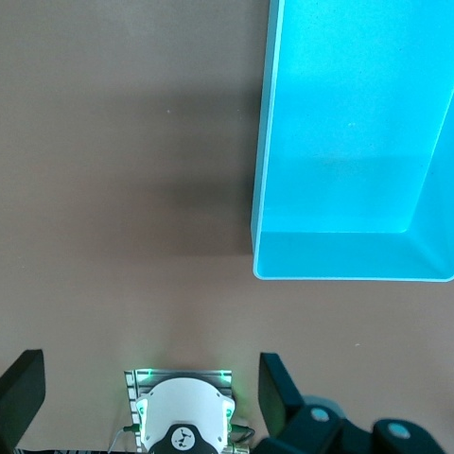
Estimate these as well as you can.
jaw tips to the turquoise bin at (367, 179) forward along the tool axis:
32.3 centimetres
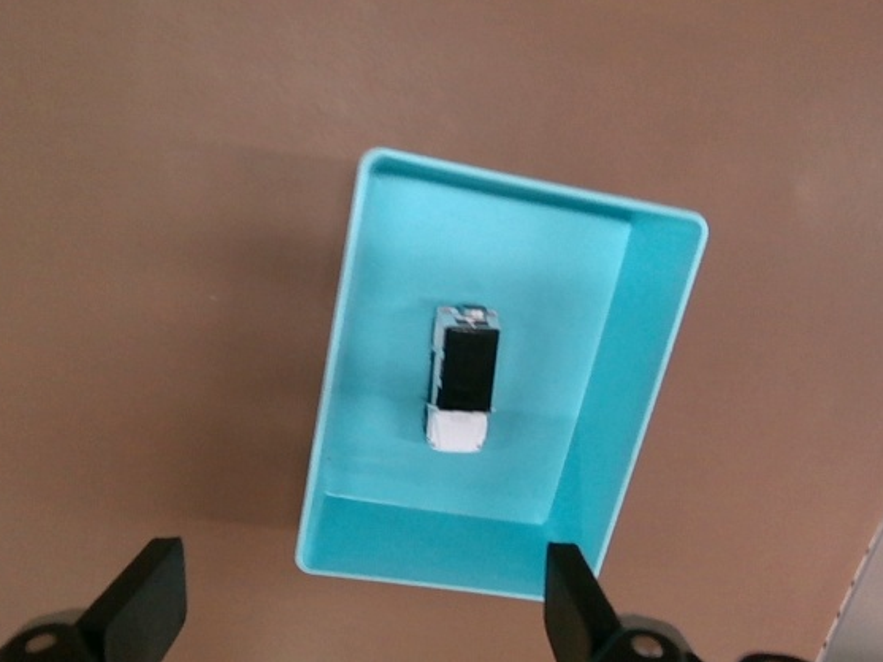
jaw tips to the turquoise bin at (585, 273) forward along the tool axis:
36.8 centimetres
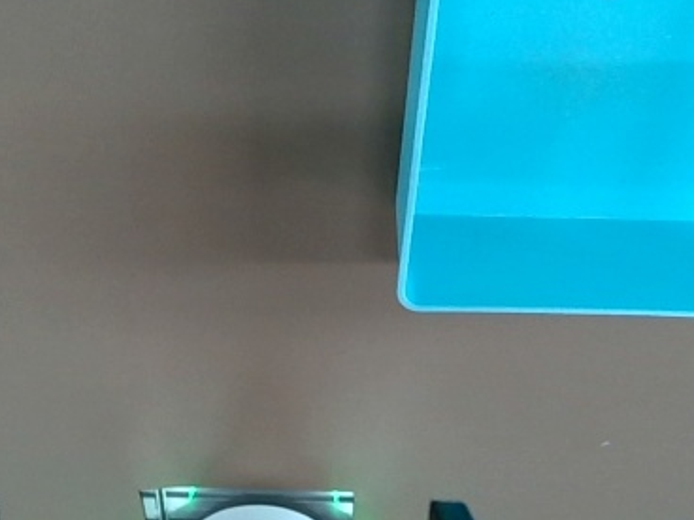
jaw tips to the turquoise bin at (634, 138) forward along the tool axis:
31.9 centimetres
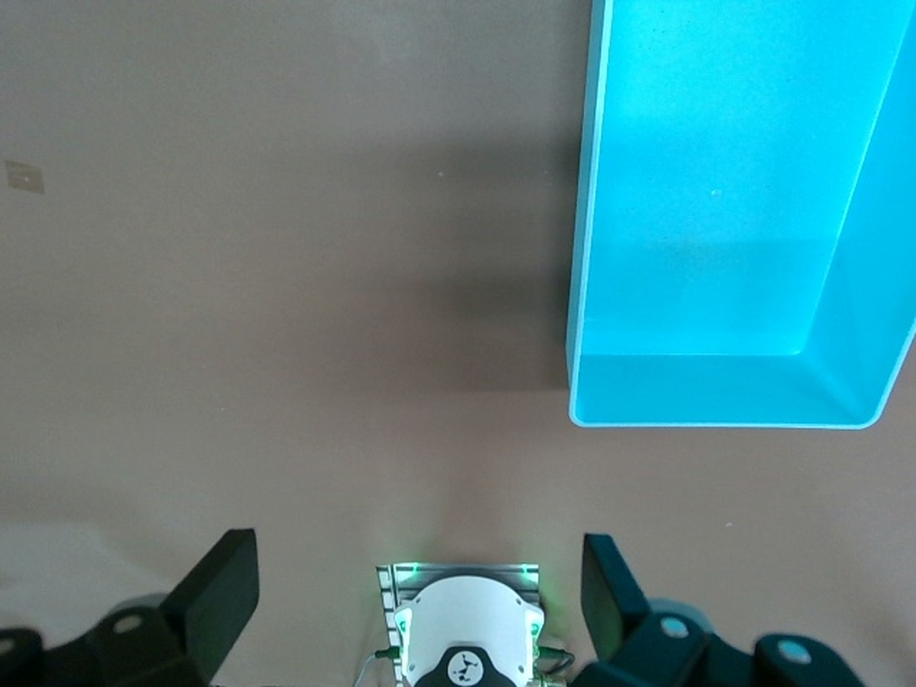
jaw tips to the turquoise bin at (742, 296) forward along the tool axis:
33.2 centimetres
